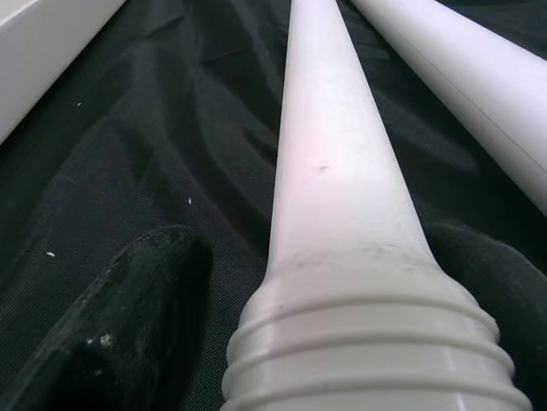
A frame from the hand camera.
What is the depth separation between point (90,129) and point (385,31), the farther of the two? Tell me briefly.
4.5 cm.
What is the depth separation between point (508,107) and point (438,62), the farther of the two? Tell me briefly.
3.3 cm.
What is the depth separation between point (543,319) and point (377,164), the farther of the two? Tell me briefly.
2.8 cm.
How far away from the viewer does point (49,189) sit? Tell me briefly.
Close to 12.3 cm.
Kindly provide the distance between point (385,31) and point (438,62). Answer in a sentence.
I'd say 5.4 cm.
